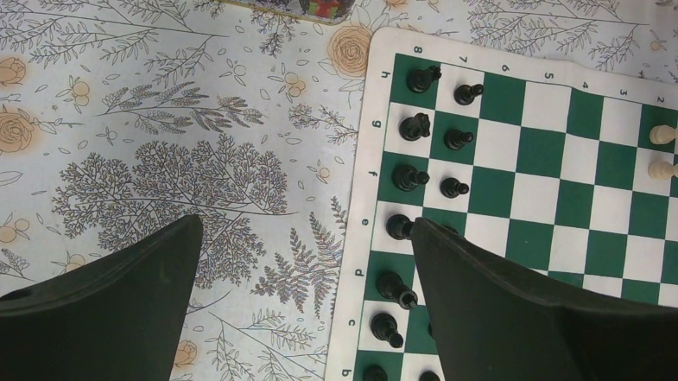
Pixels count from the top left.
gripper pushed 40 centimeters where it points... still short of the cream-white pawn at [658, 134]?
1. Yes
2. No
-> 2. No
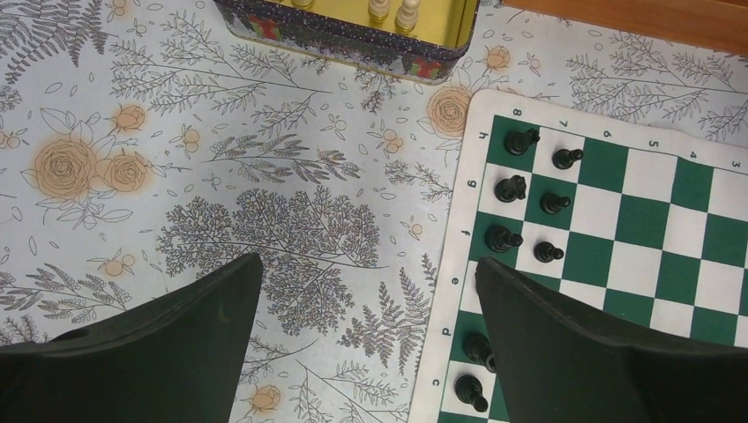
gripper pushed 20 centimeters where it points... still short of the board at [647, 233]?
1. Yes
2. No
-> 2. No
